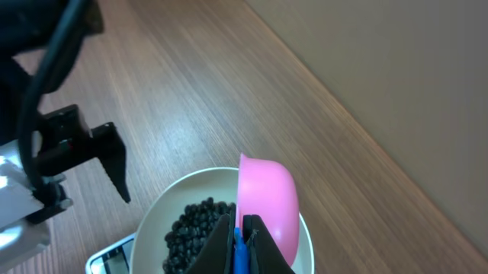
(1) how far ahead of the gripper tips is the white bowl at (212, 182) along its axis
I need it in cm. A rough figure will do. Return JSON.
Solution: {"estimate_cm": 16}
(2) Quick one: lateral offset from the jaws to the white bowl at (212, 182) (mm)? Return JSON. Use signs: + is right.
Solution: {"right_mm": -34}
